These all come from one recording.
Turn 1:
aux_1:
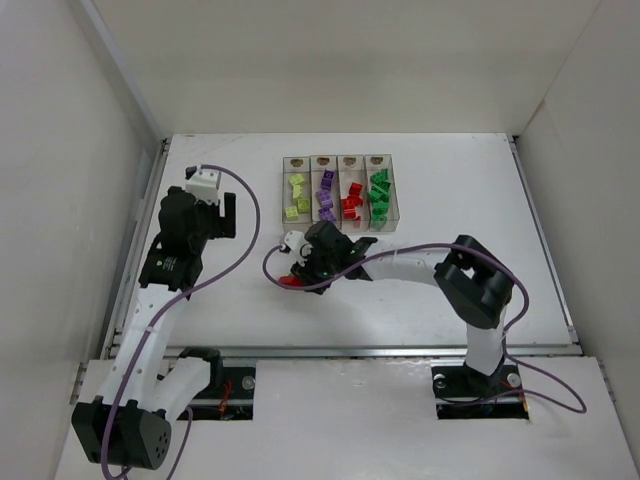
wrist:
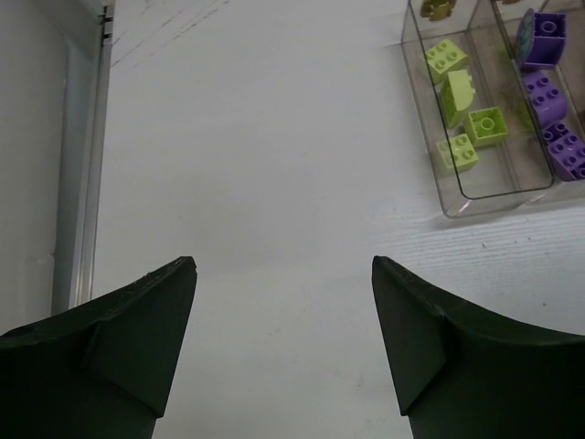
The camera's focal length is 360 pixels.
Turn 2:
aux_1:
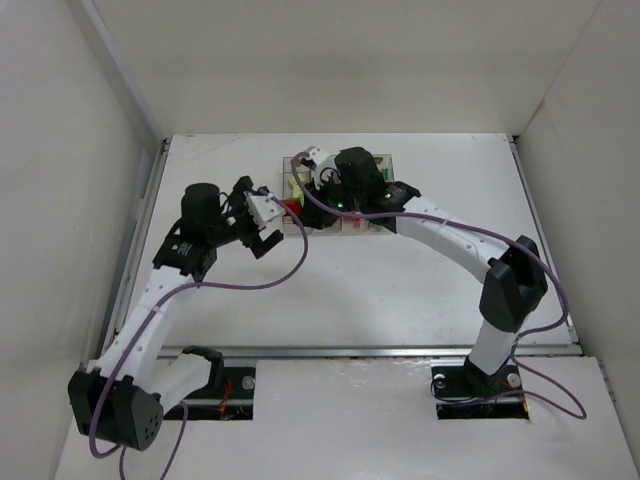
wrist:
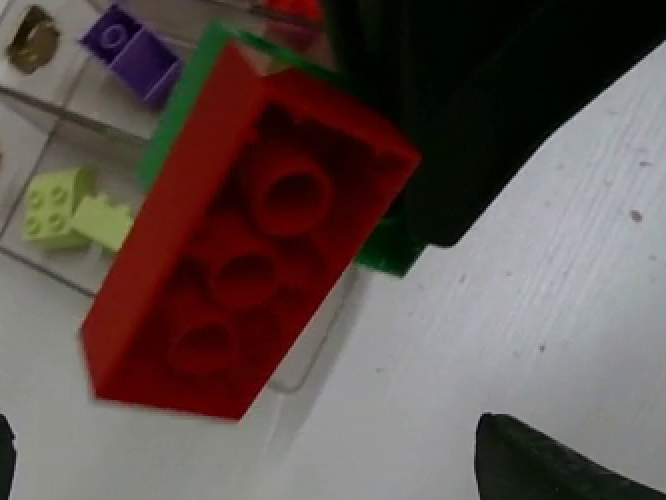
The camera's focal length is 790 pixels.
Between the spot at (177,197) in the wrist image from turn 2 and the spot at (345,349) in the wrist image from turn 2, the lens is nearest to the spot at (177,197) in the wrist image from turn 2.
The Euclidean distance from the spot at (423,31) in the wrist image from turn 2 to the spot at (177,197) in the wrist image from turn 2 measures 1.8 in.
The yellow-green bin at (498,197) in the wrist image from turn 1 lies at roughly 12.1 in from the camera.
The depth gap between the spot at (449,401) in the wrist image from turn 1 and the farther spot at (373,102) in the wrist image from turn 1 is 13.1 in.
